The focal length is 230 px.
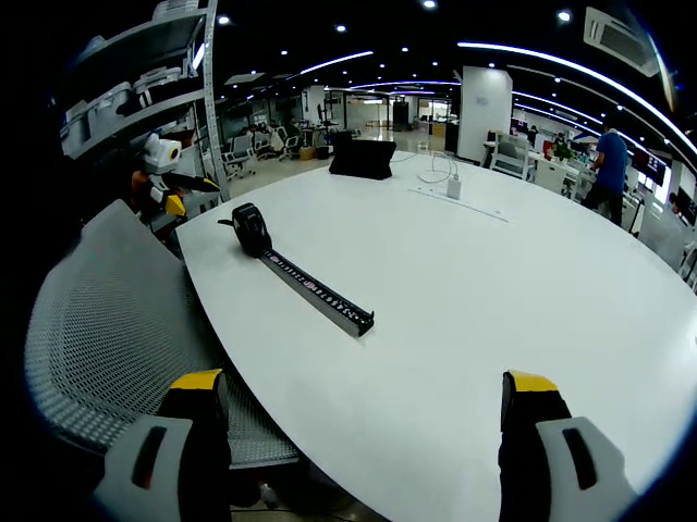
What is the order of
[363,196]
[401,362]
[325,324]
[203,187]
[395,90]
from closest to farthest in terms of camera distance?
[401,362] < [325,324] < [203,187] < [363,196] < [395,90]

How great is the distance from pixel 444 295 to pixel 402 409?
0.547 ft

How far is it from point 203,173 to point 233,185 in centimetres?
253.7

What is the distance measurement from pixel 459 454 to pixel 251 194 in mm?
820

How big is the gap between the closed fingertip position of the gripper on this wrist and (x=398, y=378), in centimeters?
10.3

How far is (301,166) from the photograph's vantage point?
3930 mm

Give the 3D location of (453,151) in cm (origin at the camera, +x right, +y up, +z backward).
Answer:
(242.5, 290.7, -493.2)

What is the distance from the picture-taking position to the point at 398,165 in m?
0.88

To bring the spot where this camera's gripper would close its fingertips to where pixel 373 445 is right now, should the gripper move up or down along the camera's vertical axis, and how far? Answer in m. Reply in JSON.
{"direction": "down", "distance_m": 0.091}

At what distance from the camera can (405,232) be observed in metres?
0.43

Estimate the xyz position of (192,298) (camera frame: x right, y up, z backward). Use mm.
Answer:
(-287, -55, -326)

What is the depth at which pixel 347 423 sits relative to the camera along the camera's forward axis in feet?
0.57

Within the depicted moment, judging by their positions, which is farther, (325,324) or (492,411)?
(325,324)

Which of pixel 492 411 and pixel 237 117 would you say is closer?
pixel 492 411

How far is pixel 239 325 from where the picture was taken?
26.5 cm

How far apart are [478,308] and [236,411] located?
311 millimetres

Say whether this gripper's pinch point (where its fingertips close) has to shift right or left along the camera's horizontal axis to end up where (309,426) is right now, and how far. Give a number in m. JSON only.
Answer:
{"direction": "left", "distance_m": 0.047}

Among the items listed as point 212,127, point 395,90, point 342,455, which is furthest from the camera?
point 395,90

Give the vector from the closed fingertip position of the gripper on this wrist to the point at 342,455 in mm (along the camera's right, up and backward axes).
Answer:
(-16, -98, -23)

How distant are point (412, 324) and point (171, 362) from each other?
0.27 m

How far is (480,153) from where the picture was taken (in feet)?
14.07

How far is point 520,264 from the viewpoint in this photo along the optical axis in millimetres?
340

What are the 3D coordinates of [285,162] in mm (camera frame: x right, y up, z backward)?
(-1497, 2205, -4354)

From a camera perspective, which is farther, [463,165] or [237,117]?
[237,117]

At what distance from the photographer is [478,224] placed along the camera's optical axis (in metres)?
0.46

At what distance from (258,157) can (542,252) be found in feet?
18.14

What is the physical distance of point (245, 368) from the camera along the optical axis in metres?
0.22
